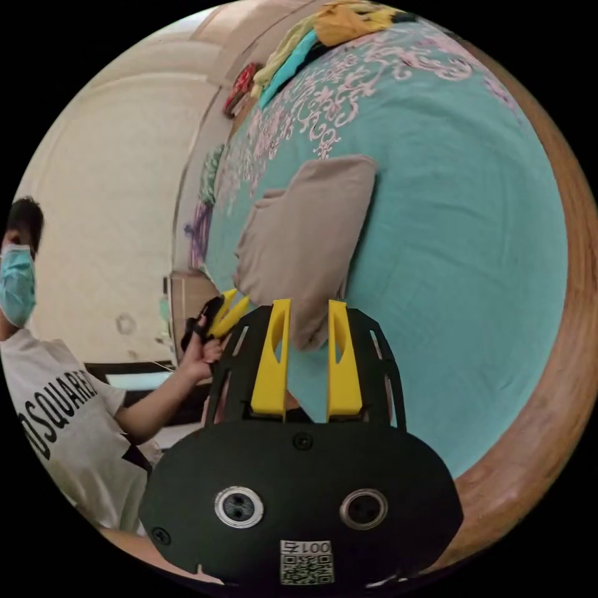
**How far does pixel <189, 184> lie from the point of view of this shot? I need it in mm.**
1227 mm.

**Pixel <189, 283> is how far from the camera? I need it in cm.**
122.9 cm.

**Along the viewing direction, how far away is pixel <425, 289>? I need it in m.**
0.116 m.

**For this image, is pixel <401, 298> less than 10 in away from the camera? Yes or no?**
Yes.

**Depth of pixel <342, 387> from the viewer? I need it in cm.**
6.6 cm.

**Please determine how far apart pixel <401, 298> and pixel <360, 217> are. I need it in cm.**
8.4 cm.

